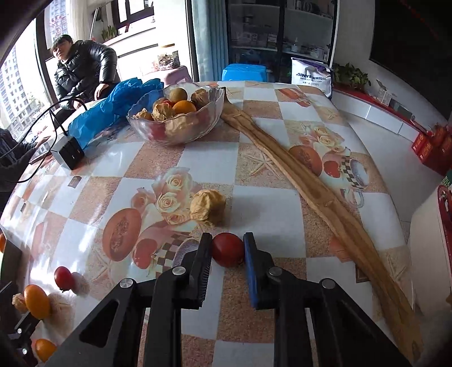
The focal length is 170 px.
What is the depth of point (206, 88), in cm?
21.6
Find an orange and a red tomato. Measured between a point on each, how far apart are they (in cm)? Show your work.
Orange: at (182, 106), depth: about 19.1 cm
Red tomato: at (228, 249), depth: about 10.8 cm
Gap across the image: about 15.3 cm
Depth gap = 19.1 - 10.8 = 8.3 cm
Total distance = sqrt(gap across the image^2 + depth gap^2) = sqrt(15.3^2 + 8.3^2) = 17.4 cm
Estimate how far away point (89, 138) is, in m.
0.218
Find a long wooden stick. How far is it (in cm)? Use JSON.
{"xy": [363, 244], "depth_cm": 10.8}
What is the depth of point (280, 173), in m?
0.171
